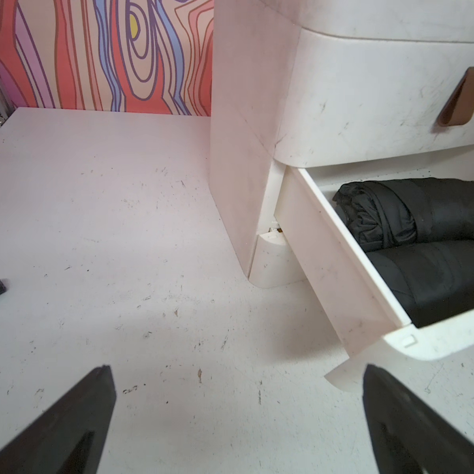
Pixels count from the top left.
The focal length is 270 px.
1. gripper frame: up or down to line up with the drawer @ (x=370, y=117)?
up
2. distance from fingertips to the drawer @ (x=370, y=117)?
6.8 inches
